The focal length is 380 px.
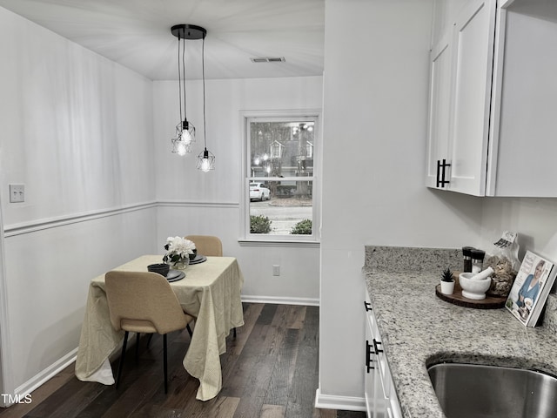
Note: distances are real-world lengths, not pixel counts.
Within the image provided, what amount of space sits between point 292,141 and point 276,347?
7.00 feet

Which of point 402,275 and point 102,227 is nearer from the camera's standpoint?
point 402,275

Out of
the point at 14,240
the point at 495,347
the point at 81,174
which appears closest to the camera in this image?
the point at 495,347

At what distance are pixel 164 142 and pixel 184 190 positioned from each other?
578mm

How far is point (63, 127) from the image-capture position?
2.89 m

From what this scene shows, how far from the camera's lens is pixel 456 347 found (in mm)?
1241

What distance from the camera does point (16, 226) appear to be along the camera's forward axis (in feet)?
8.05

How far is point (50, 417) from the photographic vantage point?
2248mm

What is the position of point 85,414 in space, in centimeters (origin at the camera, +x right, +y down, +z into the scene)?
(-114, 122, 228)

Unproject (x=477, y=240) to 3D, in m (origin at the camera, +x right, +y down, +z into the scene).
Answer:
(1.09, 0.17, 2.10)

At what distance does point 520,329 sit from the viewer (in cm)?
141

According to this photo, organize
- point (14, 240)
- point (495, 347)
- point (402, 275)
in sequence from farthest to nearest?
point (14, 240)
point (402, 275)
point (495, 347)

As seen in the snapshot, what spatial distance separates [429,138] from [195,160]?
282 centimetres

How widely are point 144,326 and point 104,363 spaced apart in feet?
1.40

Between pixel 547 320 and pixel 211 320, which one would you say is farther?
pixel 211 320

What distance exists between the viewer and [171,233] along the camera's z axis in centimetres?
440

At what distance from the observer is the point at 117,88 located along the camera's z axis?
3.60m

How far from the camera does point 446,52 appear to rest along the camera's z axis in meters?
1.74

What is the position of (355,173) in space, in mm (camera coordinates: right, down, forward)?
(432, -198, 2158)

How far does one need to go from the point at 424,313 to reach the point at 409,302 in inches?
4.8

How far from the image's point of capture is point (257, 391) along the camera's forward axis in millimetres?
2525

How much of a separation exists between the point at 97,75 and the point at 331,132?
90.0 inches
